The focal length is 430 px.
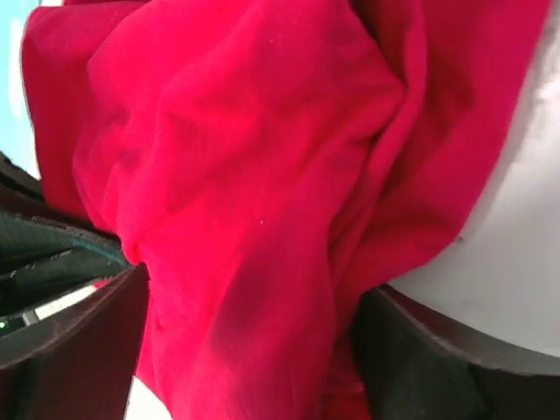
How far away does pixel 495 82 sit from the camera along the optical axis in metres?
0.104

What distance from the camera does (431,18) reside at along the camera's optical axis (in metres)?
0.106

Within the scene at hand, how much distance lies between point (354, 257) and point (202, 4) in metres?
0.088

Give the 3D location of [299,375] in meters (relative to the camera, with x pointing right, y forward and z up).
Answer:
(0.006, 0.122, -0.047)

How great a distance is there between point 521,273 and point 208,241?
3.55 inches

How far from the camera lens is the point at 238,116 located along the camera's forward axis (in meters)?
0.121

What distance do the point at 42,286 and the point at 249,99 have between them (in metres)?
0.164

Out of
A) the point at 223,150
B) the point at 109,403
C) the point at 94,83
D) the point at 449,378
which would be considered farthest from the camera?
the point at 94,83

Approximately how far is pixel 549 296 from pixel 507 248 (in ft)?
0.050

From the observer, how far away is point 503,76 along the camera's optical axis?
0.339ft

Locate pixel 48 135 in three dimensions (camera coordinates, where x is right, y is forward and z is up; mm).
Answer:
(-111, 198, 36)

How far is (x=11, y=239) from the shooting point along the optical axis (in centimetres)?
19.3

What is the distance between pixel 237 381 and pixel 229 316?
0.067 ft

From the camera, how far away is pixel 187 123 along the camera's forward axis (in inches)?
5.04

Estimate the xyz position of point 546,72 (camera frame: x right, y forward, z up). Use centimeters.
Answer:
(6.3, 10.5, 3.2)

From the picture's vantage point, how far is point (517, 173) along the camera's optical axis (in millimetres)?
113

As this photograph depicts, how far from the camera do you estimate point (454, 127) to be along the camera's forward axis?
109 mm

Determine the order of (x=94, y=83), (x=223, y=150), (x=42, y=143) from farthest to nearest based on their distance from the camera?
(x=42, y=143) > (x=94, y=83) > (x=223, y=150)

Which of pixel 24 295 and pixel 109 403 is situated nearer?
pixel 109 403

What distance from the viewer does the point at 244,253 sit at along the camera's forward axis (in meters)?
0.124

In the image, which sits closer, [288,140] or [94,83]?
[288,140]

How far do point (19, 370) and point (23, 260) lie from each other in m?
0.158

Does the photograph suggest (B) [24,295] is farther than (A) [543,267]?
Yes
